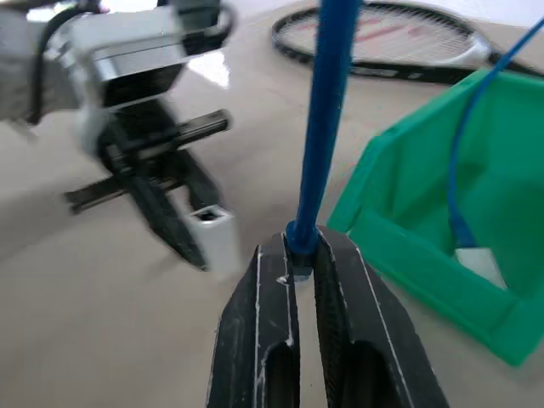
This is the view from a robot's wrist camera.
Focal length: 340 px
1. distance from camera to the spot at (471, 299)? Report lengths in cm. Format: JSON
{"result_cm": 17.0}
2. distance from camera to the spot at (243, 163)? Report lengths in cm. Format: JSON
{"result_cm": 32.7}
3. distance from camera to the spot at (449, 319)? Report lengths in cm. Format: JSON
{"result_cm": 19.3}
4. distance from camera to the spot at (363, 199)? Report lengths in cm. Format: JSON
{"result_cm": 19.5}
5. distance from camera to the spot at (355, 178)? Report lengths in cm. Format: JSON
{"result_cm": 19.1}
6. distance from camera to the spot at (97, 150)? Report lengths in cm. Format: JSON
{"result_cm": 21.5}
